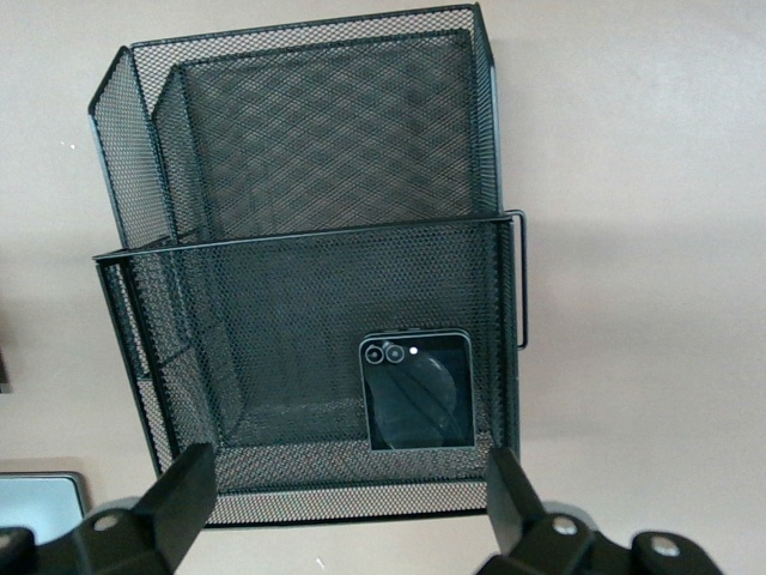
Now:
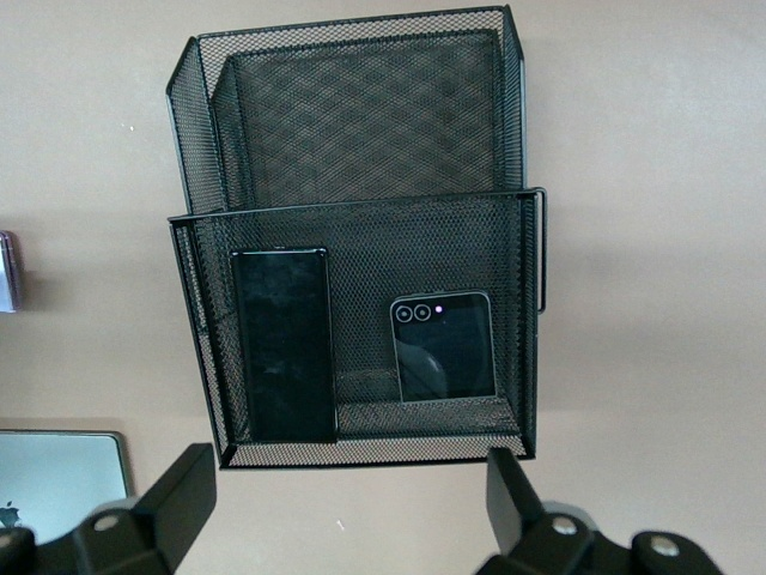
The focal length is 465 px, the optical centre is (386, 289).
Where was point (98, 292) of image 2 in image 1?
[47, 325]
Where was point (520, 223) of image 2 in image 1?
[496, 249]
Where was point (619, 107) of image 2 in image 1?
[606, 112]
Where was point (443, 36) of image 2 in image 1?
[407, 39]
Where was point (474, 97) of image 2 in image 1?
[444, 107]
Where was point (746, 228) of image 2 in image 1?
[746, 240]
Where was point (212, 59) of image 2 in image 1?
[149, 70]
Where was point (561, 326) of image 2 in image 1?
[549, 349]
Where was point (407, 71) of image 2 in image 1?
[372, 77]
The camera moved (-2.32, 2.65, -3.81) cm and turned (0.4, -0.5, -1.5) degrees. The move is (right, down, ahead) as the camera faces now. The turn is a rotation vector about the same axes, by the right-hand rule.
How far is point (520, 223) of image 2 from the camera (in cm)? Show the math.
Match in image 1: (496, 249)
Lens distortion: small
Without the rotation = (496, 249) rotated by (-0.4, 0.5, 1.5) degrees = (501, 255)
Parallax in y = 255 − 223 = 32 px
Pixels from centre = 255 − 289 = -34 px
Depth = (focal length × move down − pixels from centre × move ahead) / parallax = (465 × 2.65 − (-34) × (-3.81)) / 32 = (1232.25 − 129.54) / 32 = 1102.71 / 32 = 34.5 cm
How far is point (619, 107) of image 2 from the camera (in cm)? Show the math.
Match in image 1: (606, 112)
Lens distortion: small
Without the rotation = (606, 112) rotated by (-0.4, 0.5, 1.5) degrees = (615, 121)
Parallax in y = 121 − 107 = 14 px
Pixels from centre = 121 − 289 = -168 px
Depth = (focal length × move down − pixels from centre × move ahead) / parallax = (465 × 2.65 − (-168) × (-3.81)) / 14 = (1232.25 − 640.08) / 14 = 592.17 / 14 = 42.3 cm
